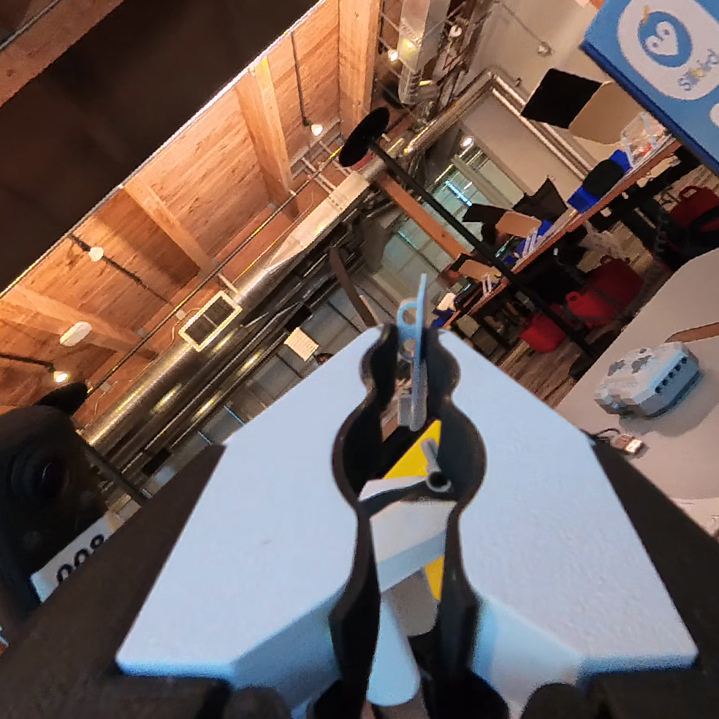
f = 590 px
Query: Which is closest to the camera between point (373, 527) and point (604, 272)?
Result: Point (373, 527) is closer.
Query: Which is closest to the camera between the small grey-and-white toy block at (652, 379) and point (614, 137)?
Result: The small grey-and-white toy block at (652, 379) is closer.
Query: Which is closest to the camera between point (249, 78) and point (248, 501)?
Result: Point (248, 501) is closer.
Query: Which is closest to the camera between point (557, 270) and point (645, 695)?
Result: Point (645, 695) is closer.
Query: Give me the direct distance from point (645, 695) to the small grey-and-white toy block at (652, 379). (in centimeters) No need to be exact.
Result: It comes to 43 centimeters.
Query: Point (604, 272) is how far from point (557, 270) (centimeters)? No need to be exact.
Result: They're about 33 centimeters apart.
